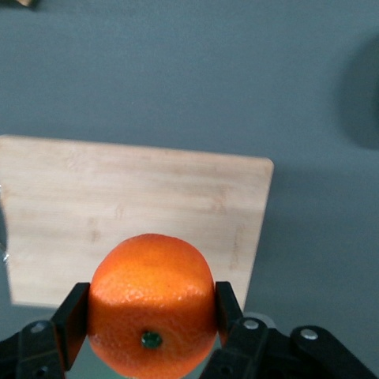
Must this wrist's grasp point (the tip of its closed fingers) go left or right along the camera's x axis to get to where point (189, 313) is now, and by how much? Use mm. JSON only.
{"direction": "right", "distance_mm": 19}

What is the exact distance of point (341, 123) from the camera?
372 mm

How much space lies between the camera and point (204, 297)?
14.1 cm

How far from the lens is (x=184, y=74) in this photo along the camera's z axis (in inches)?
13.54

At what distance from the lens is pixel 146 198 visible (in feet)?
1.231

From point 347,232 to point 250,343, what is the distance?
37.2cm

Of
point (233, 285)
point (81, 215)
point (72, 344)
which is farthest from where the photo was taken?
point (233, 285)

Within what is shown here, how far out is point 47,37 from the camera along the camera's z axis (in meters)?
0.323

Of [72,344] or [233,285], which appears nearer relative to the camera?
[72,344]

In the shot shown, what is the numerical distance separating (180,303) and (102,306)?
36 mm

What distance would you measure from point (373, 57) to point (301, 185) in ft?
0.532

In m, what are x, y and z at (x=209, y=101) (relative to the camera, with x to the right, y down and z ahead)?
(0.023, -0.101, 0.355)

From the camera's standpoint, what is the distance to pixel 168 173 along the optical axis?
0.366 metres

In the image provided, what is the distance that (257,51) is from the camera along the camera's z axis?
34.1cm

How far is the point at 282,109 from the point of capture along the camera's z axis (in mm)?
363

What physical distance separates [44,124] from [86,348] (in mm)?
345

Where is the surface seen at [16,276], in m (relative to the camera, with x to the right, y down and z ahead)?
(-0.239, 0.119, 0.406)

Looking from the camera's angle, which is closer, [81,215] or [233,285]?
[81,215]

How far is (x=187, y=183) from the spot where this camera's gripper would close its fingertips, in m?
0.221

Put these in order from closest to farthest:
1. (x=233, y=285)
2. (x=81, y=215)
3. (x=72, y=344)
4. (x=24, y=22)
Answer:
(x=72, y=344) < (x=24, y=22) < (x=81, y=215) < (x=233, y=285)

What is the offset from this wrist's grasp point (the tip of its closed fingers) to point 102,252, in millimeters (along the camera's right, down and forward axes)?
(-95, 20, 235)

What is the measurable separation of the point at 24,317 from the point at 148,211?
26.1cm

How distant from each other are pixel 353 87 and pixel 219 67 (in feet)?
0.509

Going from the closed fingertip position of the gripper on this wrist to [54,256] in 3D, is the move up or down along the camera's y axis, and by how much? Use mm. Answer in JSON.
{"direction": "down", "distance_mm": 25}

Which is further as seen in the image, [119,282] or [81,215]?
[81,215]

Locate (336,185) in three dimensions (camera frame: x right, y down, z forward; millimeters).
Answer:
(186, -5, 398)

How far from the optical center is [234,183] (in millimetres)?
375
